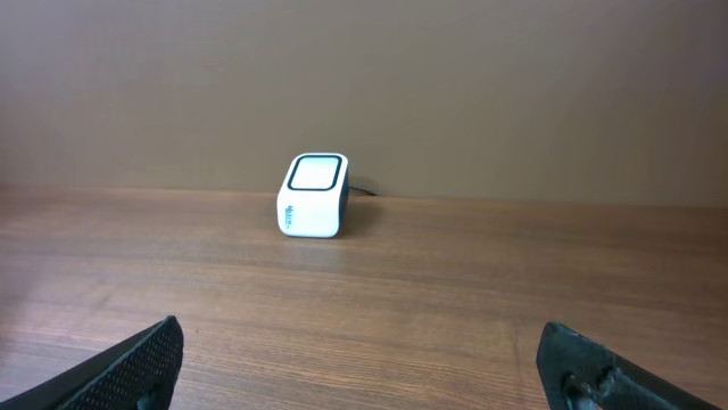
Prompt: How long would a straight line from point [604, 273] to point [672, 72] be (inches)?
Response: 12 in

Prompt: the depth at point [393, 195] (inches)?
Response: 26 in

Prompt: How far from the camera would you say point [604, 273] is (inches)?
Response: 17 in

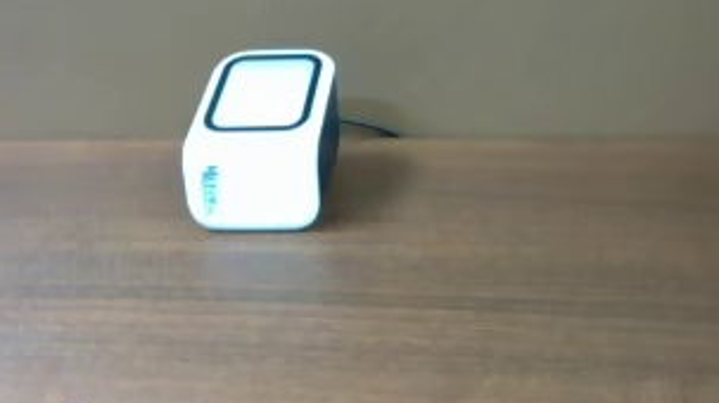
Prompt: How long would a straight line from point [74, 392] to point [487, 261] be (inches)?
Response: 9 in

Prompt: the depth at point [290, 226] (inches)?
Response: 21 in

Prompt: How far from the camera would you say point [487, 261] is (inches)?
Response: 18 in

